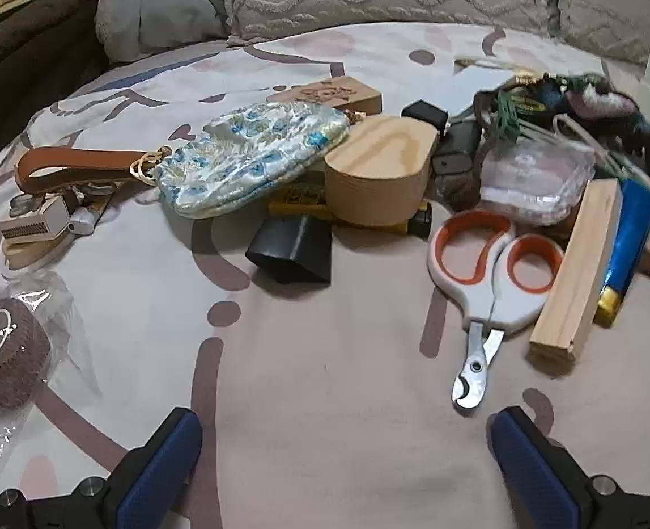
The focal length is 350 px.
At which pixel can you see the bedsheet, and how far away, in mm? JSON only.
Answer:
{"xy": [348, 434], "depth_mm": 94}

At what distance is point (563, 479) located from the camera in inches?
2.18

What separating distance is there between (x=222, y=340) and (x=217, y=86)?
11.28 inches

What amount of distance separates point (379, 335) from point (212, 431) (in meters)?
0.066

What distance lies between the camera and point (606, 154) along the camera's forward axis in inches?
5.86

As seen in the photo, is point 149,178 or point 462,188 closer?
point 462,188

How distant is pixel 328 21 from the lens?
1.733 feet

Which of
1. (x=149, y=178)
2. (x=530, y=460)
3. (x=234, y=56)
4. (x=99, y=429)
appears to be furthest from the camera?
(x=234, y=56)

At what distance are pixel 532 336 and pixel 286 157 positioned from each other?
0.117 metres

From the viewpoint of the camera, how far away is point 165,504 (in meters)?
0.069

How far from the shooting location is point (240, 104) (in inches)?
10.35

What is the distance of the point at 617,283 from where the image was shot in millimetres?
108

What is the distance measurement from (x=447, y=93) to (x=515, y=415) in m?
0.223

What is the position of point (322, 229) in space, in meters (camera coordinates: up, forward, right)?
(0.014, 0.143, -0.001)

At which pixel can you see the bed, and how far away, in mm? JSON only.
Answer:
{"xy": [348, 377], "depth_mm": 108}

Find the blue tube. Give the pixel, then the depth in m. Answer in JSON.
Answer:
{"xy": [625, 241], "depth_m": 0.114}

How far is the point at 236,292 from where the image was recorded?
0.132 metres

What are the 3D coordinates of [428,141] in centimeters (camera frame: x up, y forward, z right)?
(6.2, 16.0, 5.0)

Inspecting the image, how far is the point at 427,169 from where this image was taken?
148mm

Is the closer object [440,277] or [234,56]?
[440,277]
